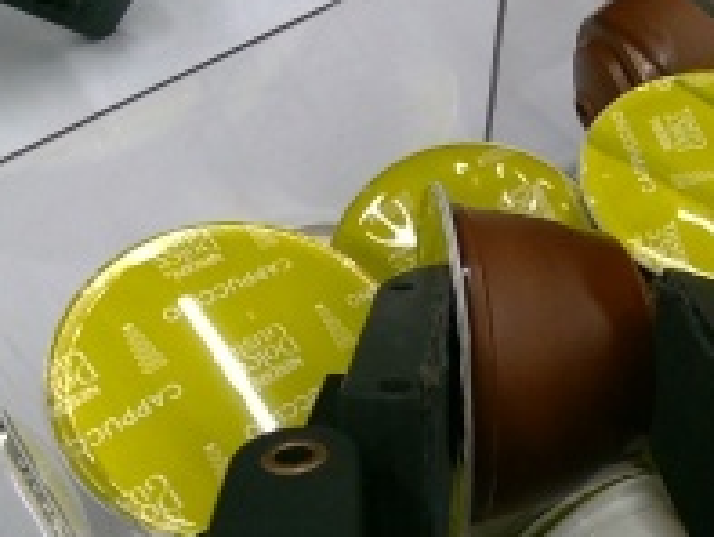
The z-distance from the camera to the spot at pixel (143, 368) is 4.6 inches.
The z-distance from the camera to the spot at pixel (570, 473) is 3.7 inches.
The z-distance from the camera to the spot at pixel (588, 502) is 5.0 inches.
The z-distance from the camera to the spot at pixel (476, 400) is 3.5 inches.
The z-distance from the camera to the spot at pixel (237, 143) is 9.8 inches.
The z-distance from the camera to the spot at pixel (661, 379) is 3.6 inches.
